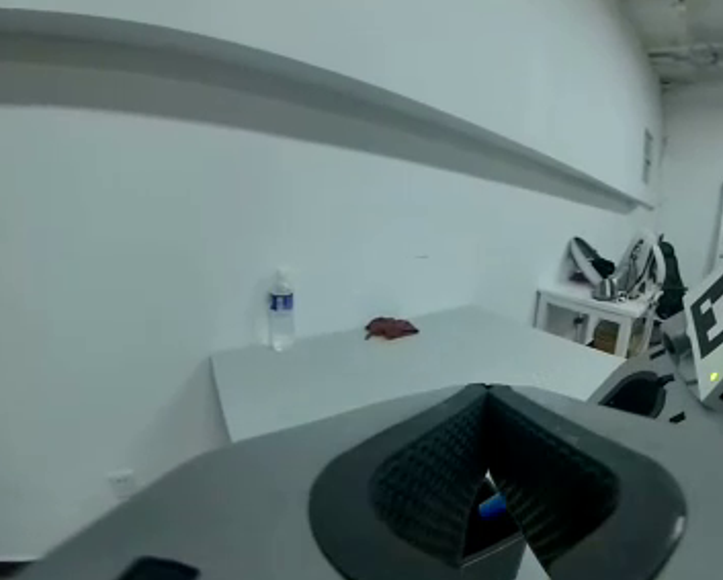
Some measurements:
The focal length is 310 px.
Camera-to-point at (478, 72) range? Give it in mm. Reply in plain English. Around 829 mm.
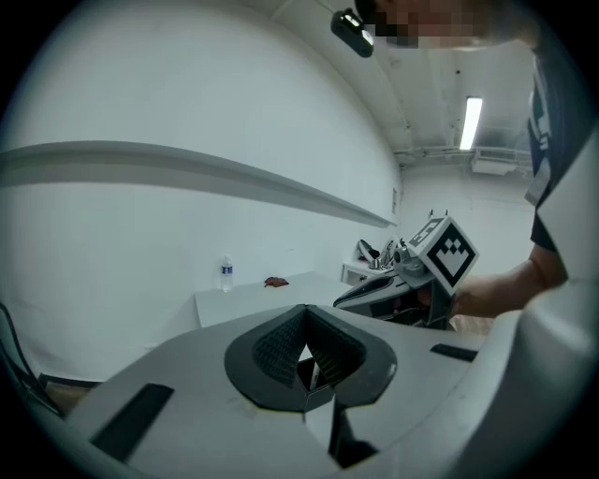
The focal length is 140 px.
Camera-to-point at (270, 251) range? Give it in mm. Reply in plain English. Around 998 mm.
